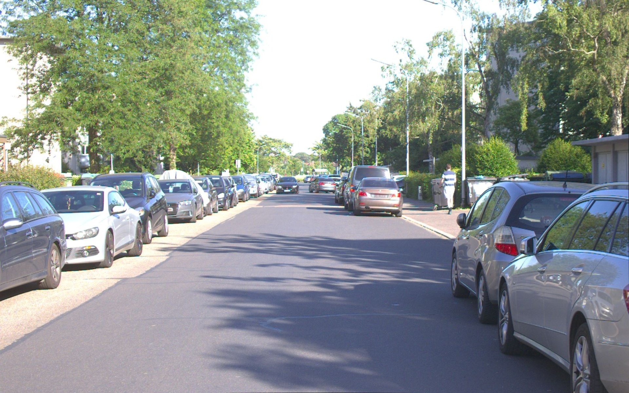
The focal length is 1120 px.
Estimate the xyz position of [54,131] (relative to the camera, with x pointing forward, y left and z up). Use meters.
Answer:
(62.13, 14.29, 3.35)

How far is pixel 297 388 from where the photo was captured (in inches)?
320

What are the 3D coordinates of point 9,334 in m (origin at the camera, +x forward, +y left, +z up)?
(11.00, 2.97, -1.38)

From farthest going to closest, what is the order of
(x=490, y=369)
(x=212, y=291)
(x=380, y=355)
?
(x=212, y=291) > (x=380, y=355) > (x=490, y=369)

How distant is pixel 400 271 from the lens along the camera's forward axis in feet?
60.2

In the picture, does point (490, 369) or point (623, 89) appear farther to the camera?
point (623, 89)

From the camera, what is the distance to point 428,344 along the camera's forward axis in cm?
1039

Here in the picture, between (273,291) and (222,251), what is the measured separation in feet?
26.2

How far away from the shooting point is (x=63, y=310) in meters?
13.1

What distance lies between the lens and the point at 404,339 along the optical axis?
10.6 m

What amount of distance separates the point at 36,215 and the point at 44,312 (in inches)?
87.5

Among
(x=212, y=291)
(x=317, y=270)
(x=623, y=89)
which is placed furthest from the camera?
(x=623, y=89)

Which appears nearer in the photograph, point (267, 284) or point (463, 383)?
point (463, 383)

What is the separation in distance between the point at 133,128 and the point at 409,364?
5389cm

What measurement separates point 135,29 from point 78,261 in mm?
46373

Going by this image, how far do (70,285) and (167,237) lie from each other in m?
12.0

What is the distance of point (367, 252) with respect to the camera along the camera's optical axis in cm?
2243

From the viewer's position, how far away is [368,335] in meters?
10.9

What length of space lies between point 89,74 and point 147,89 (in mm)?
3263

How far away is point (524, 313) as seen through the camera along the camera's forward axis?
915cm

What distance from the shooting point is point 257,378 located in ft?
27.8

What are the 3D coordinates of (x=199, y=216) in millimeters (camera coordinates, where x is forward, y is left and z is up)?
(35418, 3563, -744)

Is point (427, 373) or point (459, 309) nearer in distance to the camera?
point (427, 373)
